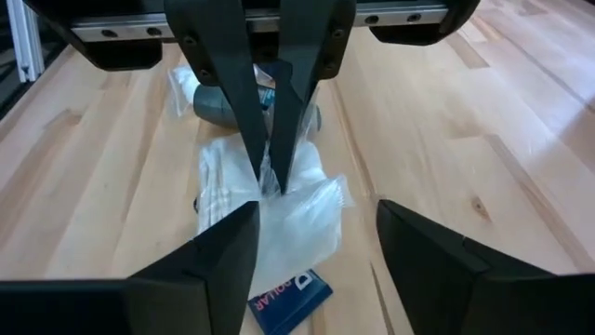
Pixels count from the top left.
the blue packet located at (290, 300) lateral side relative to the gripper	Left
forward gap from the jaw tips along the gripper's pointing direction to the blue packet located at (290, 300)	4 centimetres
